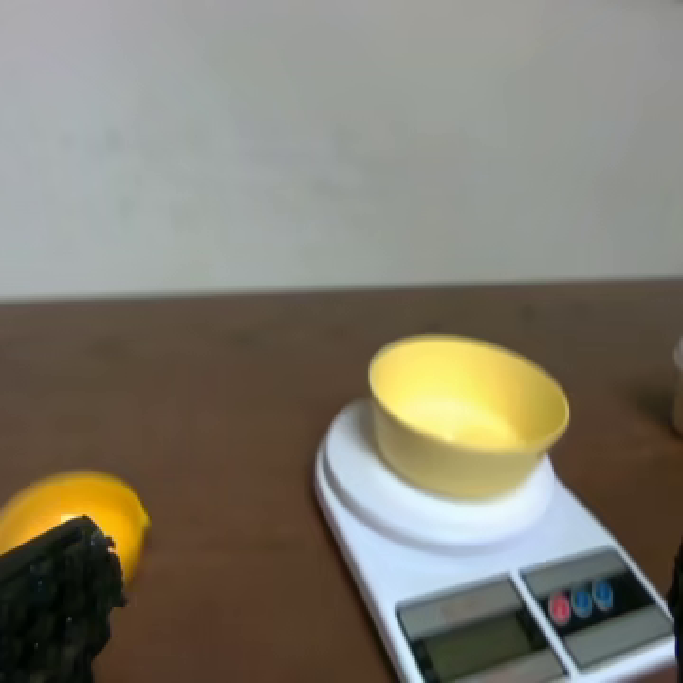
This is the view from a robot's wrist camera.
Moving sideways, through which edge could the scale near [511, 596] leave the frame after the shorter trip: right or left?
Right
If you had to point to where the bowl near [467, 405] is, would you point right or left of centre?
Right
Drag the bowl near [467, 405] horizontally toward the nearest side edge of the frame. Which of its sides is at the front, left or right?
Right
